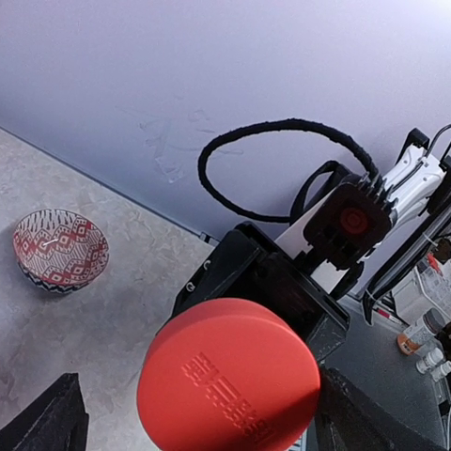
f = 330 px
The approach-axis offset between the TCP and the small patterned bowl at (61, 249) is 0.29 metres.
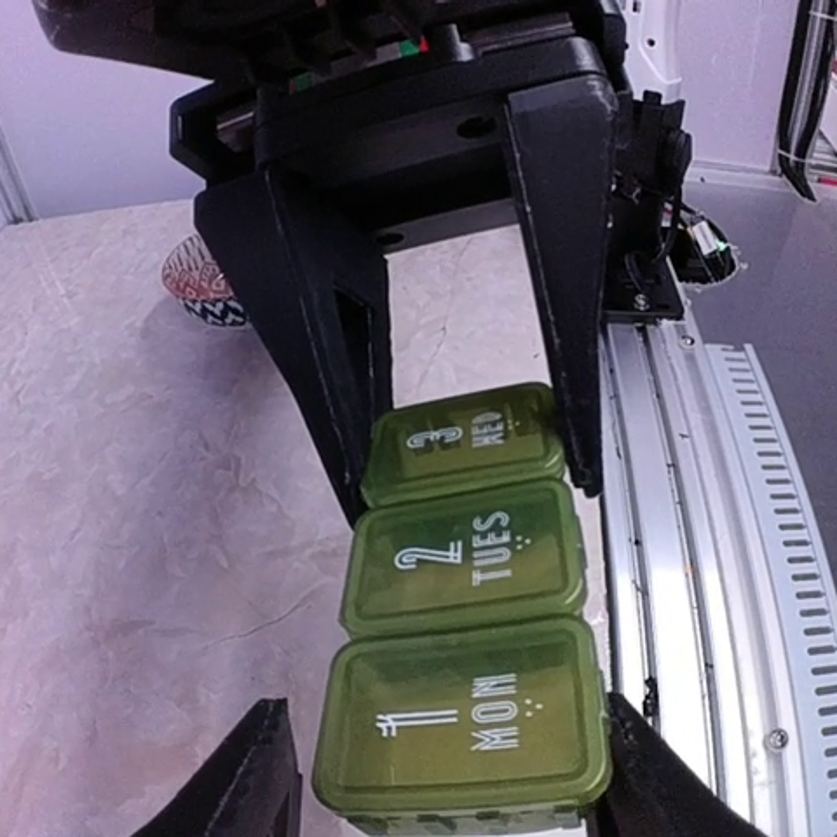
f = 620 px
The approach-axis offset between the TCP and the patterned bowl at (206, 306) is 0.33 metres.
